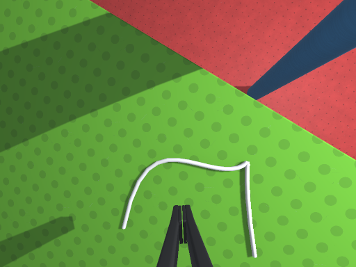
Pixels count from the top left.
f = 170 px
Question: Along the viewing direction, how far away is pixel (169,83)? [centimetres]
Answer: 27.3 centimetres

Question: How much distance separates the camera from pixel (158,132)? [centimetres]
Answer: 28.0 centimetres

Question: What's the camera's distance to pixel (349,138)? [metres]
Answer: 1.002 metres

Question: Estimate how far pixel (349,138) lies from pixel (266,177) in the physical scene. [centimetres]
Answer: 113.8 centimetres

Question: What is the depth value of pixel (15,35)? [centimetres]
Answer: 32.0 centimetres

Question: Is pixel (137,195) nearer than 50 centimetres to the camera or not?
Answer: Yep

